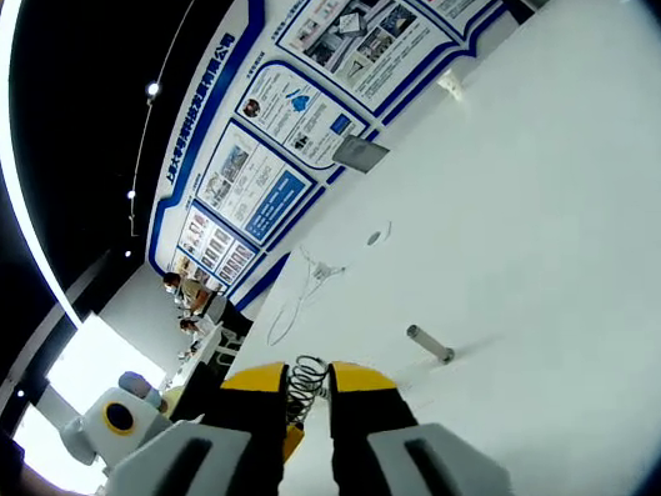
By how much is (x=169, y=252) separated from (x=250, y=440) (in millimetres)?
4568

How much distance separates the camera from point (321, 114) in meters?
2.03

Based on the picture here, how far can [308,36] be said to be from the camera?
159.6cm

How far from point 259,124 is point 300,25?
1.01 m

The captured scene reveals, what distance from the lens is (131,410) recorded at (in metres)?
0.12

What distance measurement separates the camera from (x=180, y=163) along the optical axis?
8.616 ft

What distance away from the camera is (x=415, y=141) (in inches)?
30.63

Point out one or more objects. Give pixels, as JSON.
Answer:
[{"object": "spring", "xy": [305, 374]}]

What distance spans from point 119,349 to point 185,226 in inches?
99.69

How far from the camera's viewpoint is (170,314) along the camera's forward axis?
4.11 metres

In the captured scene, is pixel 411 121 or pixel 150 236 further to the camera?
pixel 150 236

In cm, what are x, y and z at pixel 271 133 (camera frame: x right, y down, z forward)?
(-53.2, -106.6, 222.3)

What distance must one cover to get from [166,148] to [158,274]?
2.86 m

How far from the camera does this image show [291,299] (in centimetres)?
80.0

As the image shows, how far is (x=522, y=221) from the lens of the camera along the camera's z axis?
0.23 m

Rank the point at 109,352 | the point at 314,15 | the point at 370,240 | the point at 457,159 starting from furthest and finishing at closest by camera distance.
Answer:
the point at 109,352 → the point at 314,15 → the point at 370,240 → the point at 457,159

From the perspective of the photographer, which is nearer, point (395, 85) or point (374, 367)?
point (374, 367)

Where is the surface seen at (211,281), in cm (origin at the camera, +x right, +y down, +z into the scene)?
(-192.2, 56.3, 394.4)
